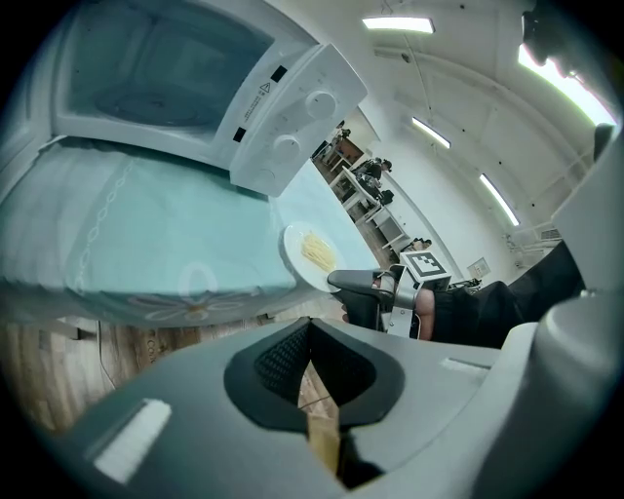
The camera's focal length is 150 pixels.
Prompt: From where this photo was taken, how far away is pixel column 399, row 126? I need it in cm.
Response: 363.0 centimetres

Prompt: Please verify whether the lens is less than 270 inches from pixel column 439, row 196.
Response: Yes

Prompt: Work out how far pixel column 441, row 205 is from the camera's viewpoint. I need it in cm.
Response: 332.2 centimetres

